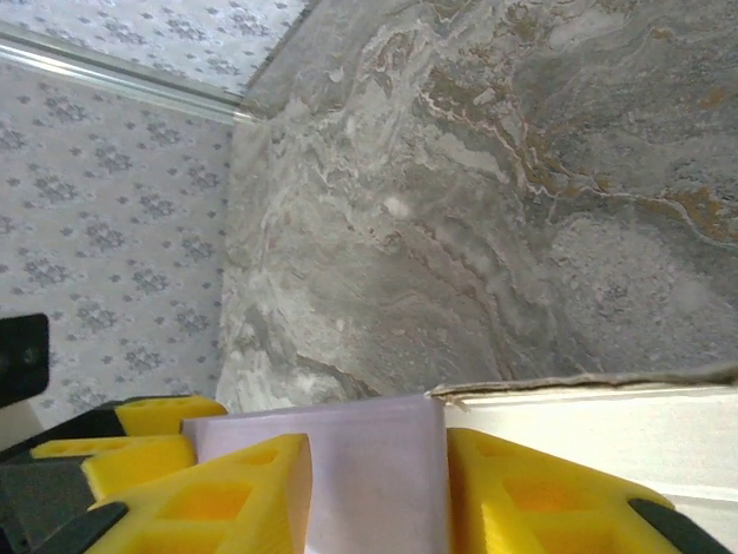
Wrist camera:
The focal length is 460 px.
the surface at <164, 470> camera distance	189mm
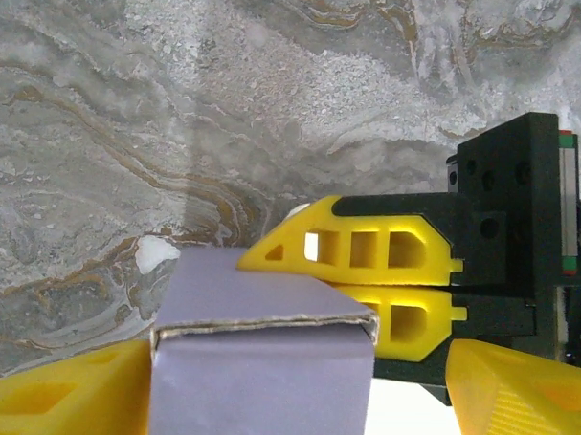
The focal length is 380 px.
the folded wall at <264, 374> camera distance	65mm
